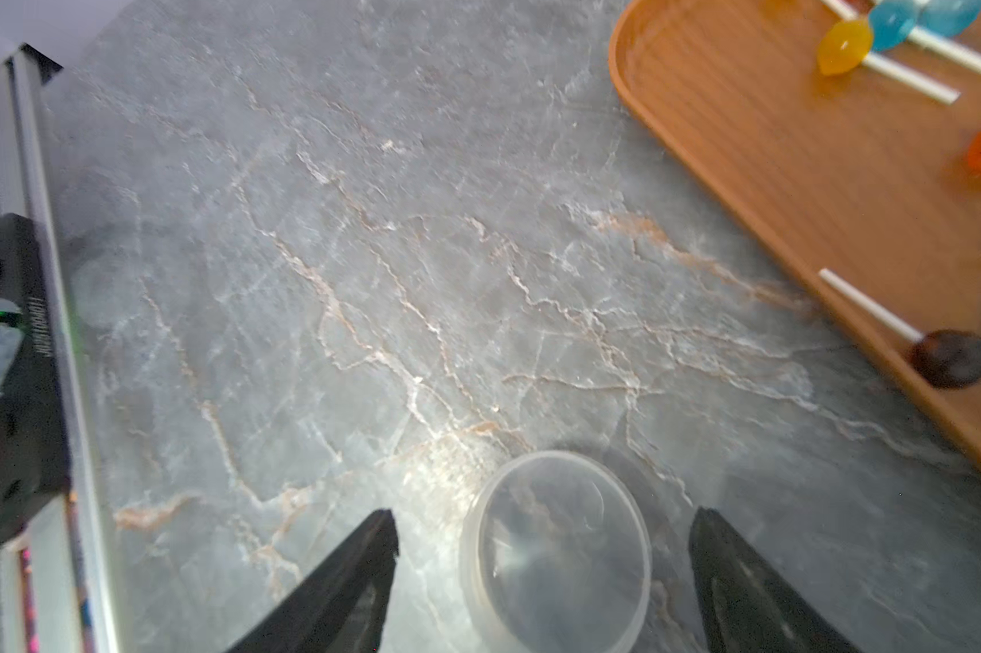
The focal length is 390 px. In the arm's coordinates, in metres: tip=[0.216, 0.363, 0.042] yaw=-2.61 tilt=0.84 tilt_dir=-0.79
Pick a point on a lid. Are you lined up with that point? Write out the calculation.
Lid: at (558, 559)
Where the gripper would land if lowered vertically: (565, 521)
Offset right in the image ~ -0.002 m
Offset up in the image ~ -0.010 m
Image right, in the arm's axes = (cos(yaw), sin(yaw)) = (cos(-2.61), sin(-2.61)) = (-0.862, -0.507)
Image up, in the arm's axes = (-sin(yaw), cos(yaw)) = (0.507, -0.862)
Move = offset right * image right + offset up * image up = -0.002 * (-0.862, -0.507) + (-0.010) * (0.507, -0.862) = (-0.003, 0.010) m
Target = tip + move = (0.216, 0.363) + (-0.003, 0.010) = (0.213, 0.373) m
Length of the move = sqrt((-0.003)**2 + 0.010**2) = 0.010 m
Lined up (within 0.02 m)? 0.010 < 0.02, so yes
